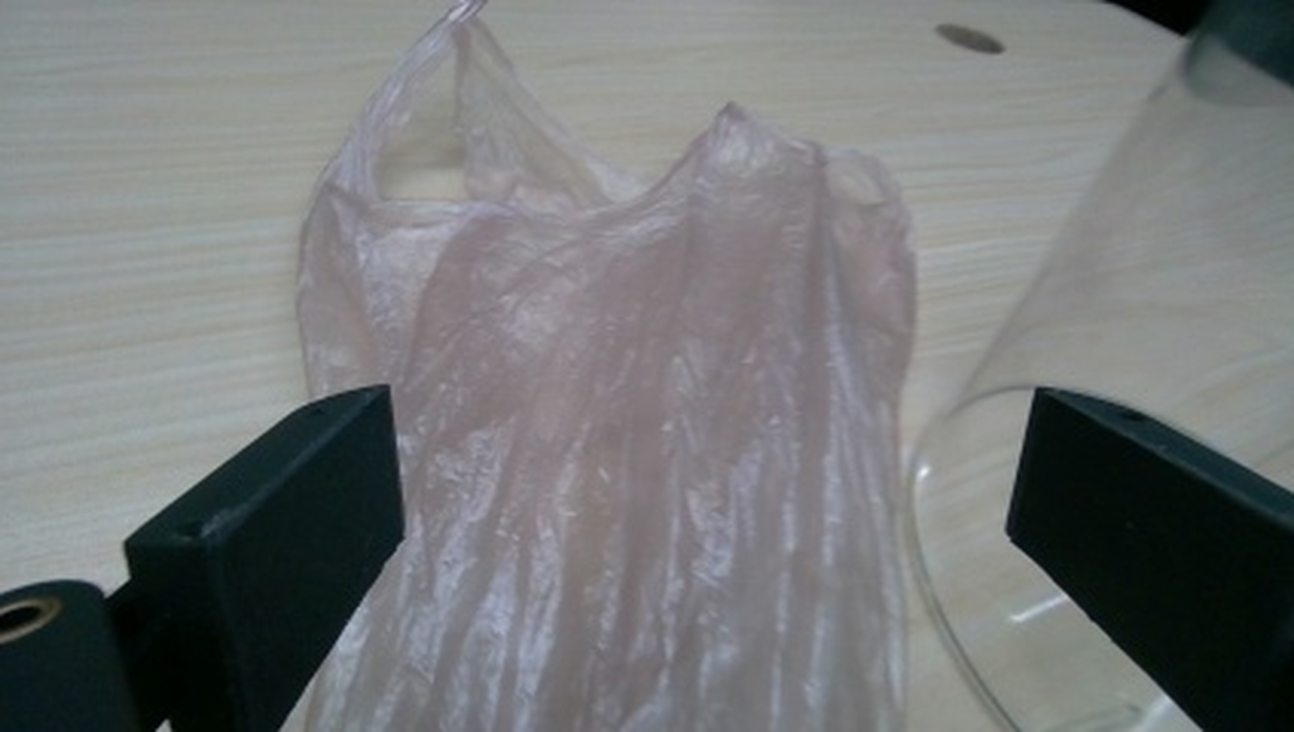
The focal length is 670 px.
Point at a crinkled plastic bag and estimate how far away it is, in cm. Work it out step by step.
Pixel: (636, 343)
Opposite edges: (308, 364), (900, 372)
Size in the image = sqrt((900 - 308)^2 + (372 - 364)^2) = 592 px
Actual size ≈ 18.0 cm
Distance = focal length * actual size / size in the image = 670 * 18.0 / 592 = 20.4 cm
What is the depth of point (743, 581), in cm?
15.9
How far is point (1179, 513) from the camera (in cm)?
7.0
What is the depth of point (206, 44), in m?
0.289
